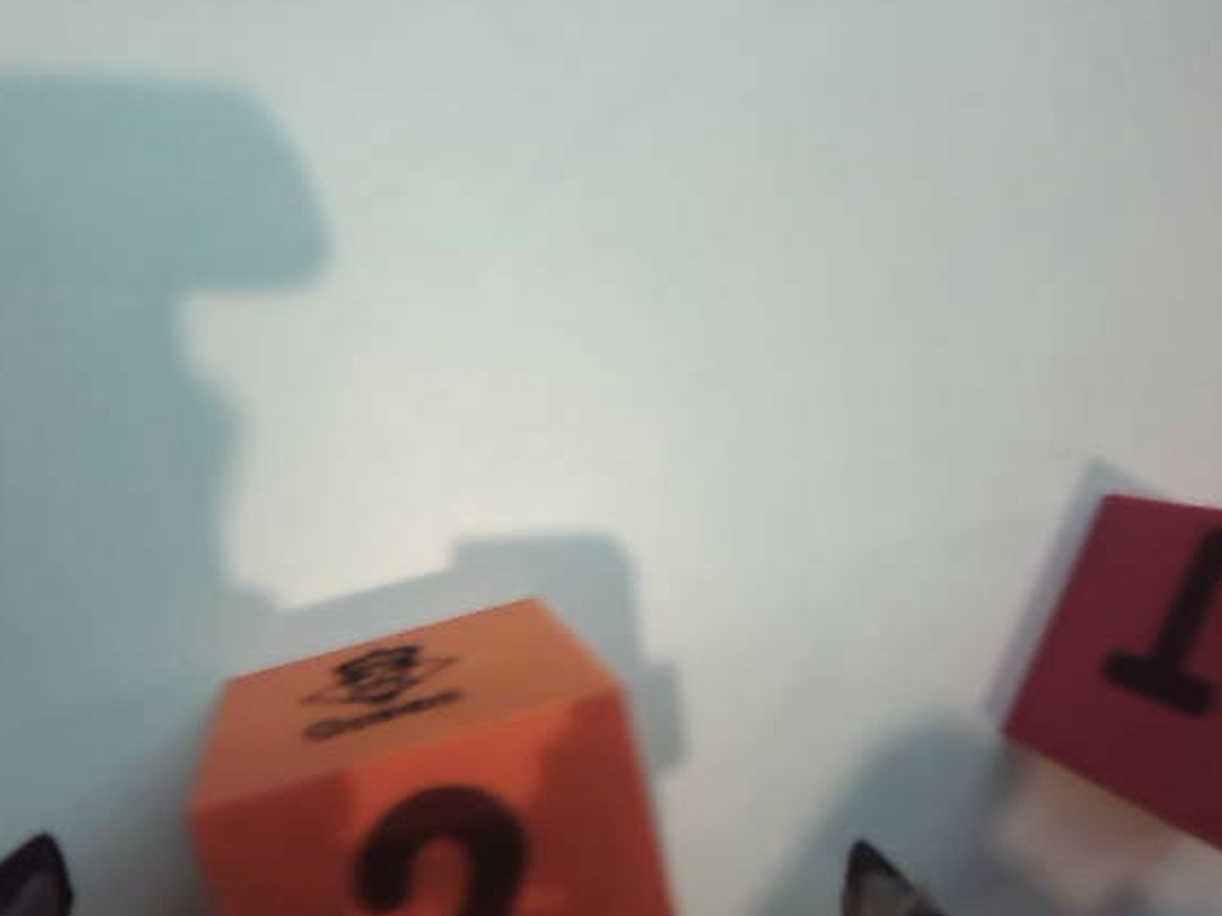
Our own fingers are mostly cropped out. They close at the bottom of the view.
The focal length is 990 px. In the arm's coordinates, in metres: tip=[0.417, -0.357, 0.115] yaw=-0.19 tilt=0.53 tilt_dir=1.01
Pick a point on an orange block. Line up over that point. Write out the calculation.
Orange block: pixel (420, 814)
Where the gripper would land: (438, 827)
Gap right in the picture ≈ -0.002 m
Gap up in the picture ≈ 0.001 m
Picture right, in the arm's axes = (cos(yaw), sin(yaw)) = (cos(-0.19), sin(-0.19)) = (0.982, -0.189)
Picture up, in the arm's axes = (-sin(yaw), cos(yaw)) = (0.189, 0.982)
Move = gap right × picture right + gap up × picture up = -0.002 × (0.982, -0.189) + 0.001 × (0.189, 0.982) = (-0.002, 0.001) m
Goal = tip + move = (0.417, -0.357) + (-0.002, 0.001) = (0.415, -0.356) m
Length of the move = √((-0.002)² + 0.001²) = 0.002 m
Lined up to begin with (within 0.02 m)? 0.002 < 0.02, so yes
